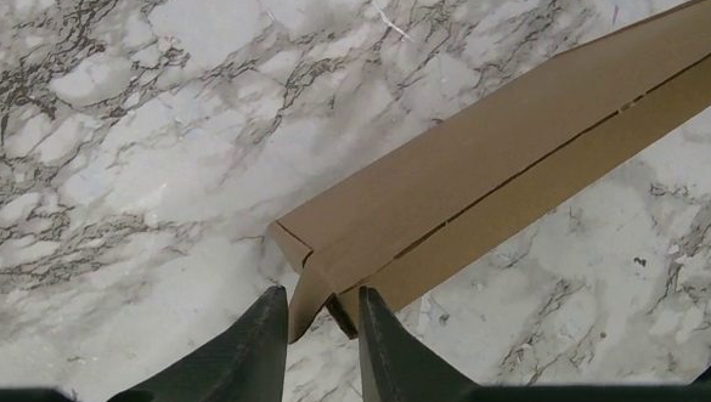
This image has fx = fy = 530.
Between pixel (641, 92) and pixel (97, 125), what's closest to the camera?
pixel (641, 92)

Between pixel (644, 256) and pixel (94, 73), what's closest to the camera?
pixel (94, 73)

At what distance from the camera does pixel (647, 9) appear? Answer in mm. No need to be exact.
338 millimeters

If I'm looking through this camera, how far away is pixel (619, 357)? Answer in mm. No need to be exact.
335 millimeters

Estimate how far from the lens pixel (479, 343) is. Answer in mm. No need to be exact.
314 millimeters

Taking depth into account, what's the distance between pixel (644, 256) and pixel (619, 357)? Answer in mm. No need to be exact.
67 millimeters

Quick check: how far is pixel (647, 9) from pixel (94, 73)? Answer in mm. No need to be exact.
328 millimeters

